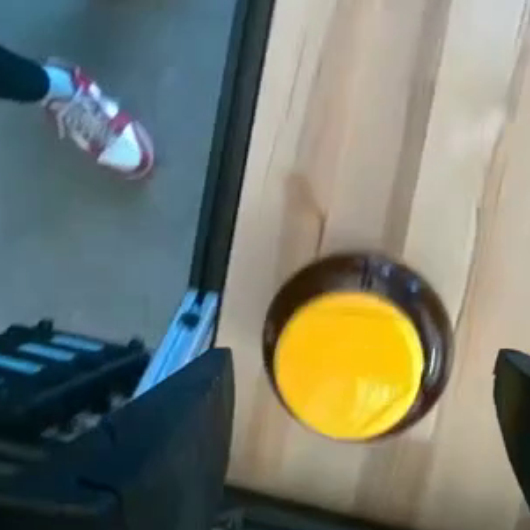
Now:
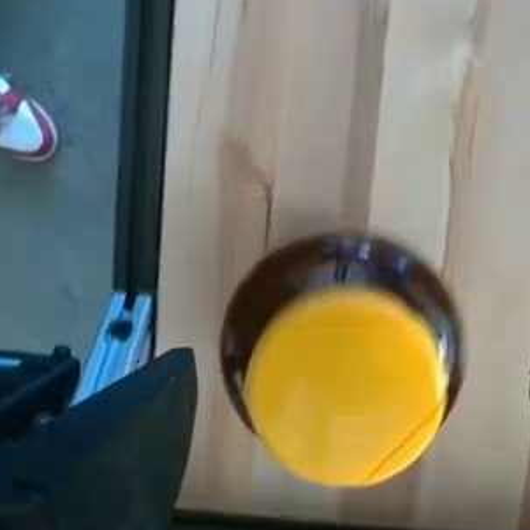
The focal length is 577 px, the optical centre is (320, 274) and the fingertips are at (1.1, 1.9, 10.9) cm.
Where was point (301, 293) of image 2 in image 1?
[323, 292]
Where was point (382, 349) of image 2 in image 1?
[375, 338]
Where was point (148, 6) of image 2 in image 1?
[244, 61]
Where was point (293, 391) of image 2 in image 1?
[308, 361]
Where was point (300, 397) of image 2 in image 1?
[312, 365]
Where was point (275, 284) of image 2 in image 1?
[310, 286]
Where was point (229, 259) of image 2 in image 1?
[284, 272]
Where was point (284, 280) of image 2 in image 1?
[318, 284]
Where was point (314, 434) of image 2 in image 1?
[320, 394]
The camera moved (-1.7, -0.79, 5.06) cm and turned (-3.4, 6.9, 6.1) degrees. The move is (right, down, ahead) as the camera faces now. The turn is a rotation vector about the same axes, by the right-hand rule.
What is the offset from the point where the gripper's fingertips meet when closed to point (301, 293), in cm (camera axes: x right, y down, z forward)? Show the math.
Match in image 1: (323, 292)
Lens distortion: small
Corrected for the turn = (323, 292) rotated by (3.4, -6.9, -6.1) degrees = (253, 261)
Shift in x = 253 - 301 = -48 px
Pixels from centre = 253 - 320 = -67 px
Depth = (focal length × move right - pixels from centre × move ahead) / shift = (577 × (-1.7) - (-67) × 5.06) / (-48) = (-980.9 - (-339.02)) / (-48) = -641.88 / (-48) = 13.4 cm
Right of the camera = (x - centre x) × depth / focal length = (301 - 320) × 13.4 / 577 = -0.4 cm
Down from the camera = (y - centre y) × depth / focal length = (293 - 274) × 13.4 / 577 = 0.4 cm
From the fingertips = (right, down, depth) - fingertips = (-0.4, 0.4, 13.4) - (1.1, 1.9, 10.9) = (-1.5, -1.5, 2.5) cm
Between the fingers? no
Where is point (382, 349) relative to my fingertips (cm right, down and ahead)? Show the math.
Match in image 1: (375, 338)
Lens distortion: small
Corrected for the turn = (375, 338) rotated by (3.4, -6.9, -6.1) degrees = (310, 301)
Shift in x = 310 - 382 = -72 px
Pixels from centre = 310 - 320 = -10 px
Depth = (focal length × move right - pixels from centre × move ahead) / shift = (577 × (-1.7) - (-10) × 5.06) / (-72) = (-980.9 - (-50.6)) / (-72) = -930.3 / (-72) = 12.9 cm
Right of the camera = (x - centre x) × depth / focal length = (382 - 320) × 12.9 / 577 = 1.4 cm
Down from the camera = (y - centre y) × depth / focal length = (349 - 274) × 12.9 / 577 = 1.7 cm
From the fingertips = (right, down, depth) - fingertips = (1.4, 1.7, 12.9) - (1.1, 1.9, 10.9) = (0.3, -0.2, 2.0) cm
Between the fingers? no
